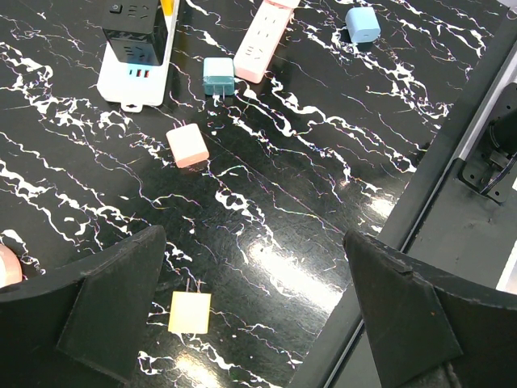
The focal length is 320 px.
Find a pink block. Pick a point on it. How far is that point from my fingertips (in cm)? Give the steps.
Where the fingertips would meet: at (255, 238), depth ~ 14.9 cm
Pink block: at (187, 145), depth ~ 39.2 cm
Ahead = object depth - fingertip depth = 39.2 - 14.9 = 24.3 cm
Right of the fingertips ~ -8.8 cm
Down from the fingertips ~ -8.4 cm
Distance = sqrt(ahead**2 + right**2 + down**2) = sqrt(24.3**2 + (-8.8)**2 + (-8.4)**2) = 27.2 cm
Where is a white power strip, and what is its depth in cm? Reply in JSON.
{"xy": [133, 85], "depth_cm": 40.3}
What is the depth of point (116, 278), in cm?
9.9
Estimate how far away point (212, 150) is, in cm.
42.2
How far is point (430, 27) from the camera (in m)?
0.516
